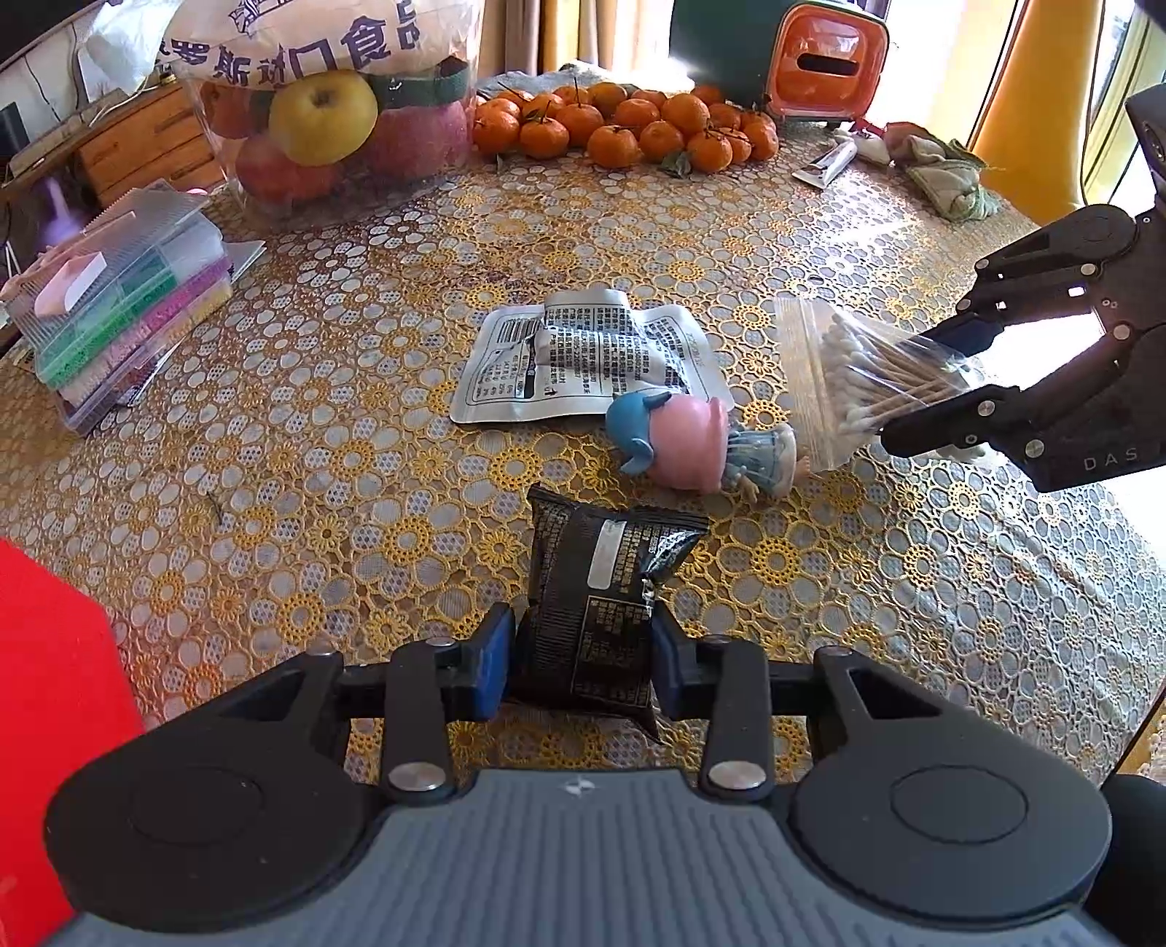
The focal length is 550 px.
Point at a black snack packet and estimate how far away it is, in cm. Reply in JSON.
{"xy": [593, 619], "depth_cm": 14.1}
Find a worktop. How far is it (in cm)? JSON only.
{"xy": [291, 409], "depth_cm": 22.0}
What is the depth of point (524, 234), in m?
0.292
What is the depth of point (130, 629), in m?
0.161
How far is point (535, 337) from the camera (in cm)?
22.3
